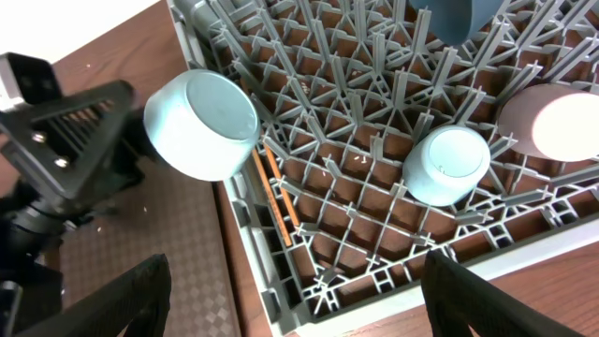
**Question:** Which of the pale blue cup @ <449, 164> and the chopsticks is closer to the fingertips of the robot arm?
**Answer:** In the comparison of the pale blue cup @ <449, 164> and the chopsticks, the gripper's nearest is the pale blue cup.

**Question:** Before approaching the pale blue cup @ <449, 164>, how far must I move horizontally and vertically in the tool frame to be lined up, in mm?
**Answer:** The in-plane displacement from the gripper axis to the pale blue cup @ <449, 164> amounts to 132 mm right and 36 mm down.

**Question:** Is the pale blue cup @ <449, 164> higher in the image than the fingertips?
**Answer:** Yes.

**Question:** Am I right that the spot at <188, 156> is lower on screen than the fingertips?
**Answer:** No.

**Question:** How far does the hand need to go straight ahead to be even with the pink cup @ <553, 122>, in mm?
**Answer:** The forward distance from the fingertips along the gripper's axis to the pink cup @ <553, 122> is 172 mm.

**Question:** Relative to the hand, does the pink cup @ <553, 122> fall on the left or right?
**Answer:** The side of the gripper that the pink cup @ <553, 122> is on is the right.

